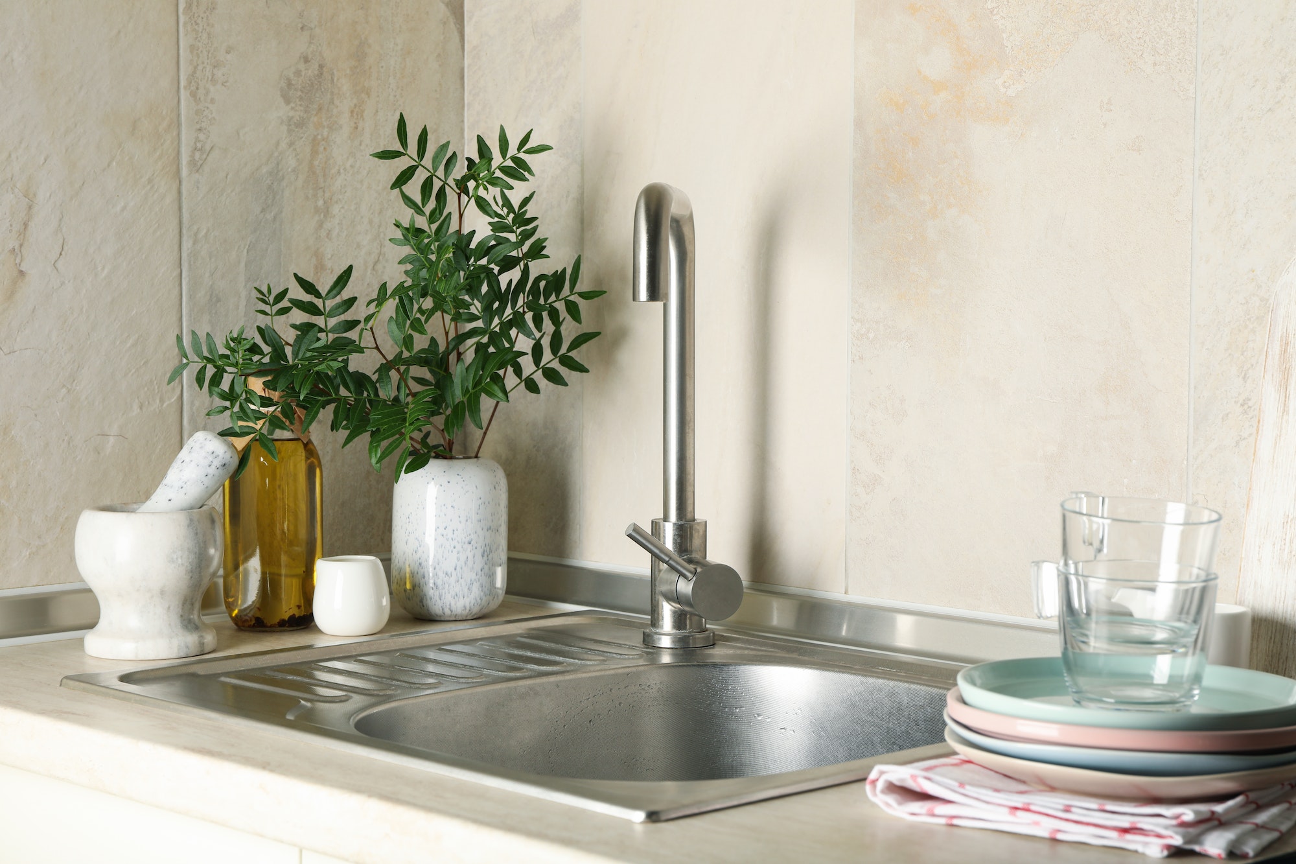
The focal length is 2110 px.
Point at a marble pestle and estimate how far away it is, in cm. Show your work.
Pixel: (193, 474)
Edge pixels: (136, 511), (228, 441)
Size in the image = sqrt((228 - 136)**2 + (511 - 441)**2) = 116 px
Real size ~ 8.9 cm
Distance = focal length * real size / size in the image = 2110 * 8.9 / 116 = 161.9 cm
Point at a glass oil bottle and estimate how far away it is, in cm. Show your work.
Pixel: (273, 538)
Edge pixels: (263, 629), (284, 437)
Size in the image = sqrt((284 - 263)**2 + (629 - 437)**2) = 193 px
Real size ~ 15.9 cm
Distance = focal length * real size / size in the image = 2110 * 15.9 / 193 = 173.8 cm
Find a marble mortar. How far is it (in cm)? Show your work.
Pixel: (148, 580)
Edge pixels: (138, 505), (153, 659)
Size in the image = sqrt((153 - 138)**2 + (659 - 505)**2) = 155 px
Real size ~ 11.7 cm
Distance = focal length * real size / size in the image = 2110 * 11.7 / 155 = 159.3 cm
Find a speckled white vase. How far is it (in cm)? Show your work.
Pixel: (450, 538)
Edge pixels: (440, 620), (457, 459)
Size in the image = sqrt((457 - 440)**2 + (620 - 459)**2) = 162 px
Real size ~ 13.6 cm
Distance = focal length * real size / size in the image = 2110 * 13.6 / 162 = 177.1 cm
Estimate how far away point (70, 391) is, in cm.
172.2
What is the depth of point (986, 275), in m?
1.60
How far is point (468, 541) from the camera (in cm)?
177.0
